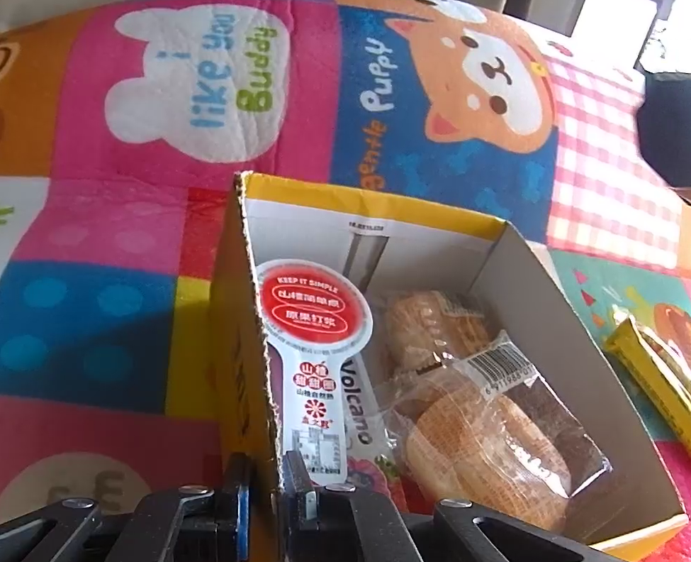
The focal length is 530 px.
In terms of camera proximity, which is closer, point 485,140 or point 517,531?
point 517,531

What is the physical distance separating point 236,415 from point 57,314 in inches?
5.17

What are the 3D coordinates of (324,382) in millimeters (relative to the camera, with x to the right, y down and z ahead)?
(-8, 41, 210)

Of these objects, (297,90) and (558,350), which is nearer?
(558,350)

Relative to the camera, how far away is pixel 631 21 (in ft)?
7.898

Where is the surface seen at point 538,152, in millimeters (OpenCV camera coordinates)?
(170, -113, 434)

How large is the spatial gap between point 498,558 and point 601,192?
0.466 m

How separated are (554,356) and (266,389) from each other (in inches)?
6.26

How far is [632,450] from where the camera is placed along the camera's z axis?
0.610ft

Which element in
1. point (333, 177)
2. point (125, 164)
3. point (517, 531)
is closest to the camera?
point (517, 531)

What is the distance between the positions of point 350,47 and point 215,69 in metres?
0.106

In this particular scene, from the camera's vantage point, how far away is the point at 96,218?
310 millimetres

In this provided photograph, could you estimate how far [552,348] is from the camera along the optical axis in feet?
0.795

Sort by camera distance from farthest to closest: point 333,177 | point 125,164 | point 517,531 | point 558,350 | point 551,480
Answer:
point 333,177 > point 125,164 > point 558,350 > point 551,480 > point 517,531

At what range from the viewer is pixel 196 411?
22.1cm

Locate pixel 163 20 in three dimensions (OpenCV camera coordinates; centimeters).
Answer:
(-13.2, -20.6, 35.9)

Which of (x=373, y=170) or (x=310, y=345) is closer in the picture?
(x=310, y=345)

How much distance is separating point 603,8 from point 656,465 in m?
3.324

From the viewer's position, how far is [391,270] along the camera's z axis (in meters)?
0.297

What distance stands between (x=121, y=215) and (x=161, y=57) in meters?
0.124

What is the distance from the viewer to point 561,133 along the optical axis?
0.440m

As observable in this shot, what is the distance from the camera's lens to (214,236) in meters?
0.330

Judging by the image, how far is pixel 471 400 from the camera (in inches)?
7.59
